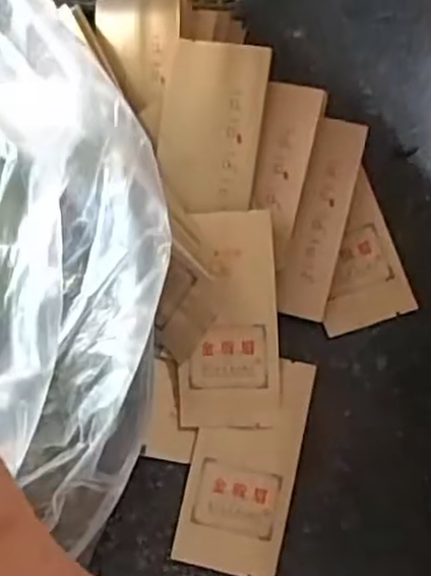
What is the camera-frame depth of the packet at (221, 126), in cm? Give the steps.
Edges: (222, 42), (197, 212)
Real size across the view ≈ 8.7 cm
Size in the image = √((222 - 197)² + (212 - 42)²) = 172 px
Focal length ≈ 730 px
Distance from the camera = focal length × real size / size in the image = 730 × 8.7 / 172 = 36.9 cm
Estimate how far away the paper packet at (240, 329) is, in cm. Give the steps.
Edges: (228, 212), (228, 427)
Real size across the view ≈ 11.0 cm
Size in the image = 427 - 212 = 215 px
Distance from the camera = focal length × real size / size in the image = 730 × 11.0 / 215 = 37.3 cm
